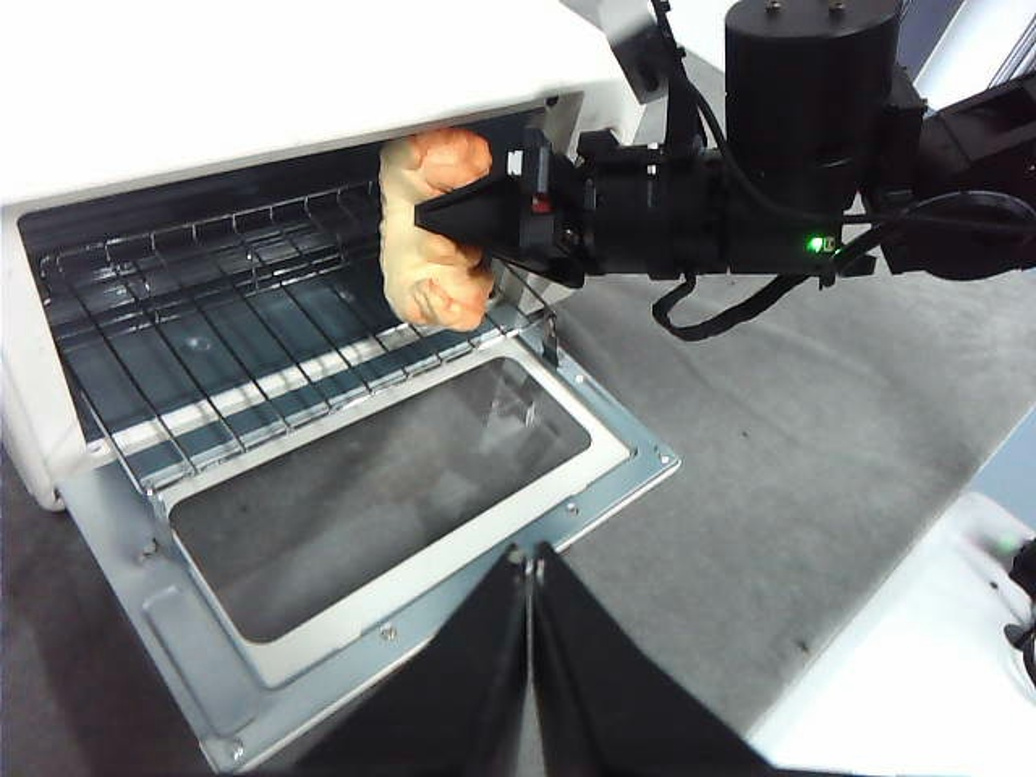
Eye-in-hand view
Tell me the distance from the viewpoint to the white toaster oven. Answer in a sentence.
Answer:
The white toaster oven appears at a camera distance of 0.421 m.
